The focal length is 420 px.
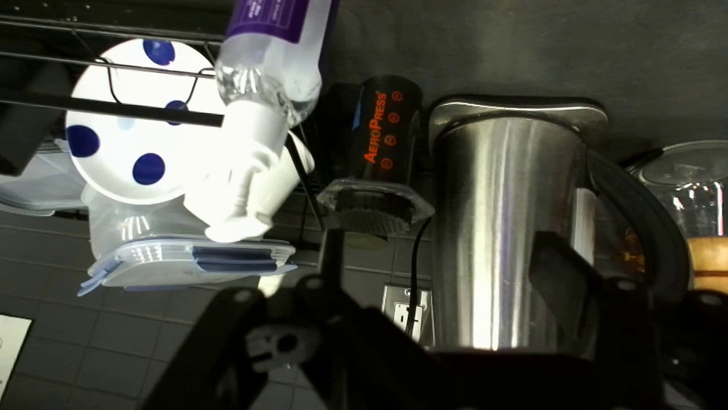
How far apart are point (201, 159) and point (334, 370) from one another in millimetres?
285

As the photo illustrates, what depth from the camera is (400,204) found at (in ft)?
1.16

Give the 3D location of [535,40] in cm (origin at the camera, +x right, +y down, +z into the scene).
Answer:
(13.4, -12.9, 32.8)

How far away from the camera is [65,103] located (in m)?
0.28

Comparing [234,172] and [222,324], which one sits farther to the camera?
[234,172]

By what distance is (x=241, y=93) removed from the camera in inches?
6.97

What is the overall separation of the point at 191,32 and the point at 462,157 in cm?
26.0

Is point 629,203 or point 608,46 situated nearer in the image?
point 608,46

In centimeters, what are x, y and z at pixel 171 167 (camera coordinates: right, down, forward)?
(-16.5, -3.2, 35.7)

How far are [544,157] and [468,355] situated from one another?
1.075ft

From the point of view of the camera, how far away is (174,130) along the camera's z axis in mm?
361

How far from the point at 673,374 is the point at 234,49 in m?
0.19

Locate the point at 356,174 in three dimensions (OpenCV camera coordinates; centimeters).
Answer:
(-0.7, -2.6, 36.2)

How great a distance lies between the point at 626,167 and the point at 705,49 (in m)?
0.15

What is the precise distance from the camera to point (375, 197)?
0.35 metres

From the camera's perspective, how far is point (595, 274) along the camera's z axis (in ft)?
0.42

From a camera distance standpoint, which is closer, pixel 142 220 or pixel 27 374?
pixel 142 220

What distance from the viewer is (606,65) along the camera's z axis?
34.0 cm

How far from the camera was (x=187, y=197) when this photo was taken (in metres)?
0.36

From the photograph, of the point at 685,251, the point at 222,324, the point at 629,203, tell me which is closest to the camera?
the point at 222,324

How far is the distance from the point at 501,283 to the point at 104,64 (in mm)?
357

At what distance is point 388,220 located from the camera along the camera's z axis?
36.3cm

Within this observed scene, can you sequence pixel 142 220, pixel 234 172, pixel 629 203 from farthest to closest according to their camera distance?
pixel 142 220 → pixel 629 203 → pixel 234 172
